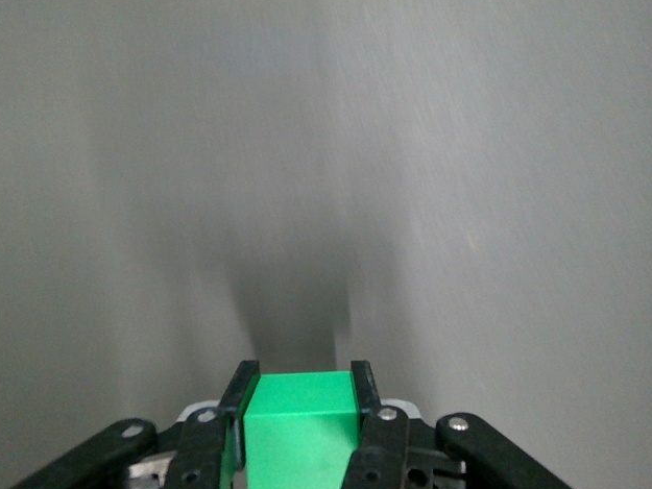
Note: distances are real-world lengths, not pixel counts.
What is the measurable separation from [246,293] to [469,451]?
116 mm

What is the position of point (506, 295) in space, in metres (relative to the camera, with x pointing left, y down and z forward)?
(-0.078, 0.022, 0.172)

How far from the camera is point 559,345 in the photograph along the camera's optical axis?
6.72 inches

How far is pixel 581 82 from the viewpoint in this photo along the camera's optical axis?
16.4 centimetres

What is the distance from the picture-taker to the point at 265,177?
181 millimetres

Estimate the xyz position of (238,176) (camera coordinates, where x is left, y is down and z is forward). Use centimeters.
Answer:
(3.9, -3.0, 18.2)

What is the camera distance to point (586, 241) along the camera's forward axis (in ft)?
0.549

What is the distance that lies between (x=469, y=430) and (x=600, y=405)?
0.104m

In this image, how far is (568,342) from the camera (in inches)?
6.70

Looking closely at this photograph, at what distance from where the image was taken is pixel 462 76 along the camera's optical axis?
170 millimetres

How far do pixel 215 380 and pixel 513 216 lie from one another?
15.2 centimetres

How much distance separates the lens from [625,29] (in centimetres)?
16.2

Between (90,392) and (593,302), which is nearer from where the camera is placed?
(593,302)

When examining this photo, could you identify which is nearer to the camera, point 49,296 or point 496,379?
point 496,379

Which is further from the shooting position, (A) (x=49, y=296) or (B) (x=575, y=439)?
(A) (x=49, y=296)

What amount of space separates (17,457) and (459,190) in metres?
0.249

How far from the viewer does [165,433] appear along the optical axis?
0.387ft

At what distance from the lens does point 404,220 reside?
0.175m

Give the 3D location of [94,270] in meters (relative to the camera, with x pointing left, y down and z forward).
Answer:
(0.110, 0.012, 0.192)

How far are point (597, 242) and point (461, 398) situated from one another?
3.48 inches

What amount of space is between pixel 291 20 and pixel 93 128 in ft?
0.341
